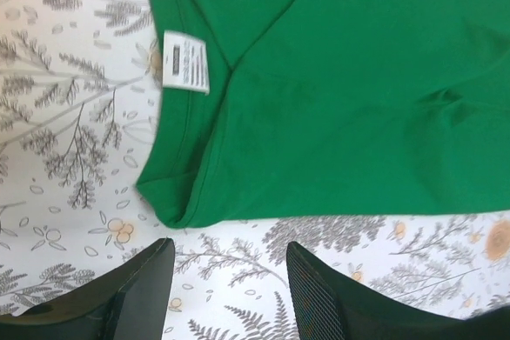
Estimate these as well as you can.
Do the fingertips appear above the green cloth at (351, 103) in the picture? No.
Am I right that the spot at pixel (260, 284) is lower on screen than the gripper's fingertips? Yes.
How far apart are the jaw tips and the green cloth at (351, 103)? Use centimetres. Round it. 16 centimeters.
